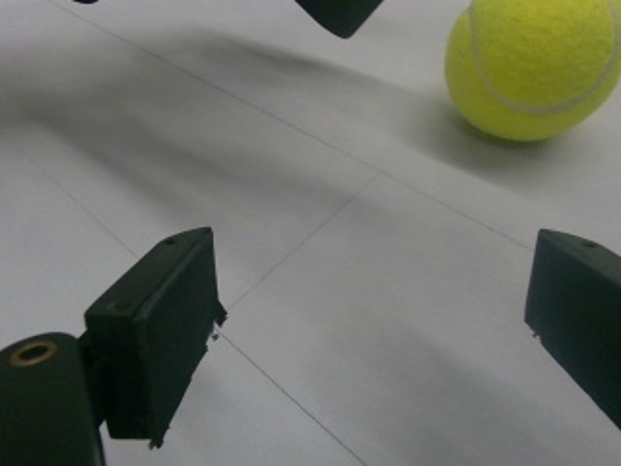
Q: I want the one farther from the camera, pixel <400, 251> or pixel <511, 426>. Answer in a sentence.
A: Pixel <400, 251> is deeper.
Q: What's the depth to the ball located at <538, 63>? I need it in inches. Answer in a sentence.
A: Its depth is about 5.6 inches.
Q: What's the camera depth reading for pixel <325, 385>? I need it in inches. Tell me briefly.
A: Maybe 4.9 inches.
